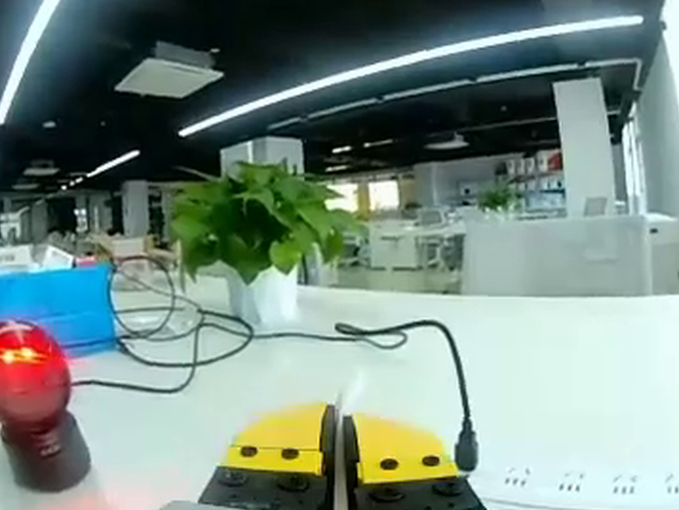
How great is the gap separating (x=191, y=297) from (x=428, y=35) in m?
3.417

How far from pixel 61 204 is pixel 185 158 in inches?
90.31

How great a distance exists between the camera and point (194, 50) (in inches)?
132.97

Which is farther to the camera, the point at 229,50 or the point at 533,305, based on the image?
the point at 229,50

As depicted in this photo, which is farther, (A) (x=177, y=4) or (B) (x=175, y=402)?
(A) (x=177, y=4)

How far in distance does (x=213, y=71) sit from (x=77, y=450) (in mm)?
4086

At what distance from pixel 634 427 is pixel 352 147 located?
5133 millimetres

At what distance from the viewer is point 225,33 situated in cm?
313.3

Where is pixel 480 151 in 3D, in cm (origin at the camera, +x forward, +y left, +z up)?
(489.7, -182.8, 132.8)

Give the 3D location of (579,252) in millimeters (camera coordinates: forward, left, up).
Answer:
(774, -523, -4)

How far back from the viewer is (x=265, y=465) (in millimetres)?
77

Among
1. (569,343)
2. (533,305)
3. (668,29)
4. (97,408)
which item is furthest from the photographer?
(668,29)

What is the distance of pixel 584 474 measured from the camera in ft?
0.743

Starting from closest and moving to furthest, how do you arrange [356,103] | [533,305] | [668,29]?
[533,305] → [668,29] → [356,103]

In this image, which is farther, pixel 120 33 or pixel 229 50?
pixel 229 50

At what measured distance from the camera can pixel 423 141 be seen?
16.505ft

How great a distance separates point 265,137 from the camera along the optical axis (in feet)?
16.963

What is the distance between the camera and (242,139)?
5.332 metres

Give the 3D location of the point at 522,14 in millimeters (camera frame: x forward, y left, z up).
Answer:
(2856, -1621, 2117)

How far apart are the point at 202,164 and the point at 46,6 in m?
3.538

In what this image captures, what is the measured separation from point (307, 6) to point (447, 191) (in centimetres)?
299.8

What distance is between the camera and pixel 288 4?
2.797m

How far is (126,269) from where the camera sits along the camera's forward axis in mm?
1185
